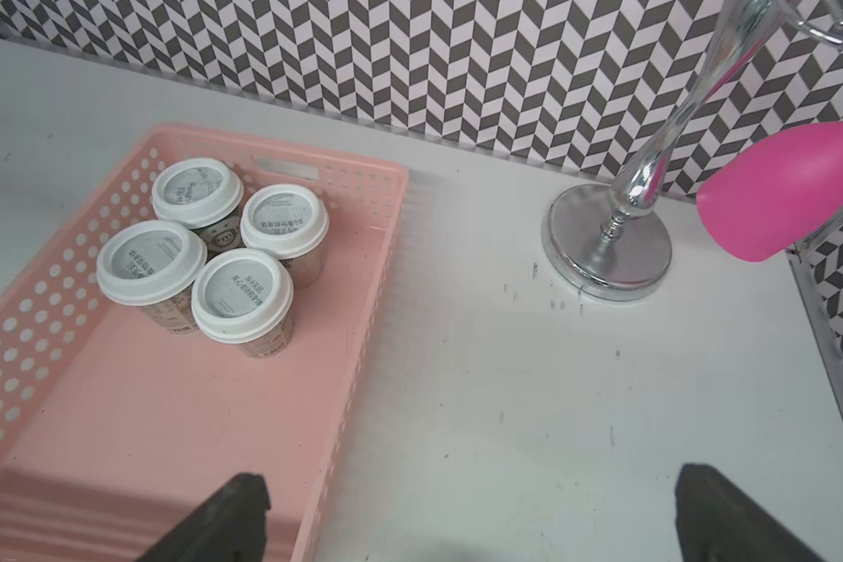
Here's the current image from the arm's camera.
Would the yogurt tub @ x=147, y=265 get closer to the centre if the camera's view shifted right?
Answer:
no
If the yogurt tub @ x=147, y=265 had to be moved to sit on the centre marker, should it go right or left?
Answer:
right
